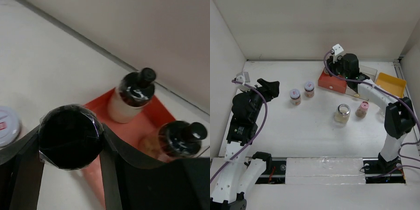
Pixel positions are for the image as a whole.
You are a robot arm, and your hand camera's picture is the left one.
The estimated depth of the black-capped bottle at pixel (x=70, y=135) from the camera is 113 millimetres.
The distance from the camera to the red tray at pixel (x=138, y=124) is 388 millimetres.
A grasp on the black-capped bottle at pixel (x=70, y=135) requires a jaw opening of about 40 millimetres.
